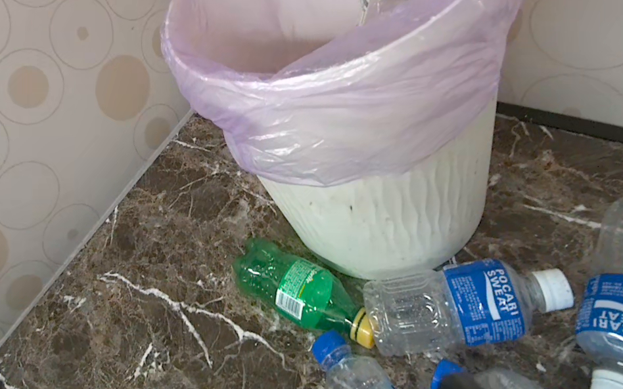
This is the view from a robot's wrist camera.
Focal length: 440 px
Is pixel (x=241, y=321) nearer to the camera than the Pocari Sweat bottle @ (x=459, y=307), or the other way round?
When the Pocari Sweat bottle @ (x=459, y=307) and pixel (x=241, y=321) are compared by distance to the camera, the closer is the Pocari Sweat bottle @ (x=459, y=307).

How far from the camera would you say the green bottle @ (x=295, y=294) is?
The range from the camera to the green bottle @ (x=295, y=294) is 45.6 centimetres.

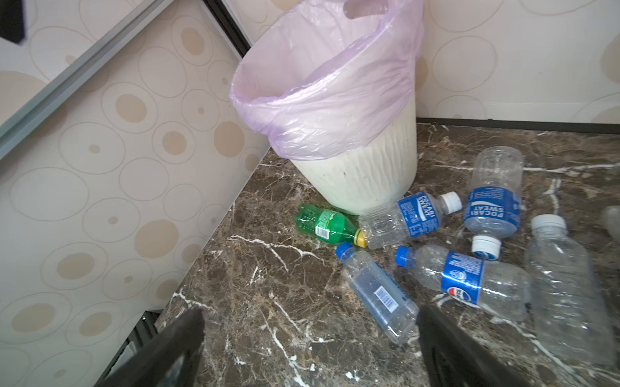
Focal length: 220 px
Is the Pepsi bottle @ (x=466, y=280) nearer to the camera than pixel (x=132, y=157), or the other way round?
When pixel (x=132, y=157) and the Pepsi bottle @ (x=466, y=280) are compared by distance to the camera, the closer is the Pepsi bottle @ (x=466, y=280).

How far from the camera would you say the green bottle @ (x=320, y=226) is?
The range from the camera to the green bottle @ (x=320, y=226) is 42.8 centimetres.

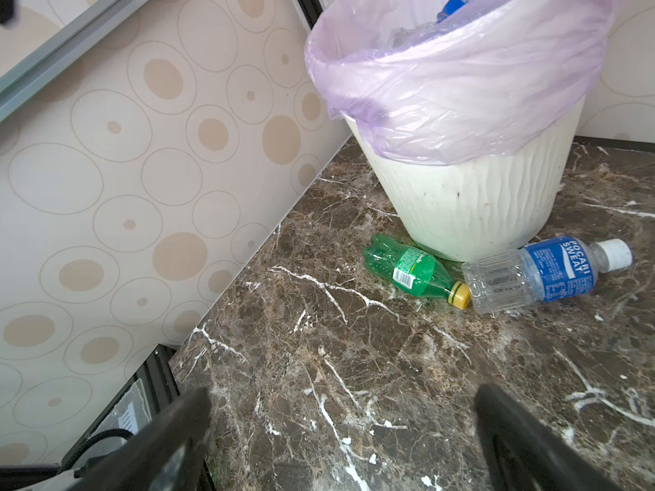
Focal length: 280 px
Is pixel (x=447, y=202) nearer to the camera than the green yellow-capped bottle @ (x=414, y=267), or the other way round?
When the green yellow-capped bottle @ (x=414, y=267) and pixel (x=447, y=202) are compared by distance to the camera, the closer is pixel (x=447, y=202).

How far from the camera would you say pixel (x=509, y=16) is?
The range from the camera to pixel (x=509, y=16) is 15.2 centimetres.

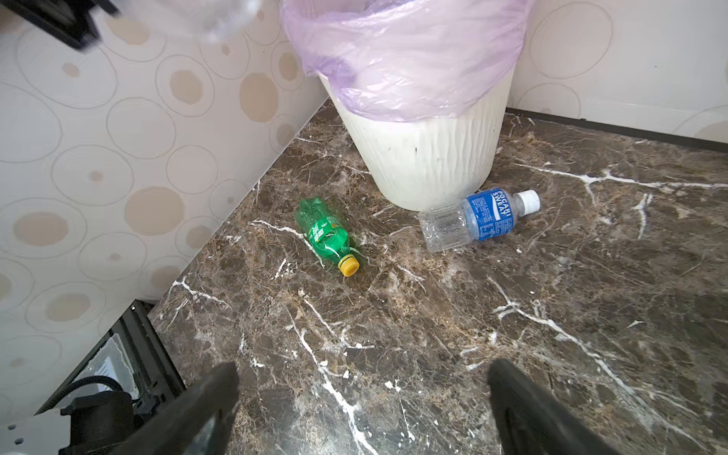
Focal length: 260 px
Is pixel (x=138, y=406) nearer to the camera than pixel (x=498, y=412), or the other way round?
When pixel (x=498, y=412) and pixel (x=138, y=406) are compared by distance to the camera, the closer is pixel (x=498, y=412).

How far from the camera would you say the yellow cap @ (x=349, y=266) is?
The range from the camera to the yellow cap @ (x=349, y=266) is 40.4 centimetres.

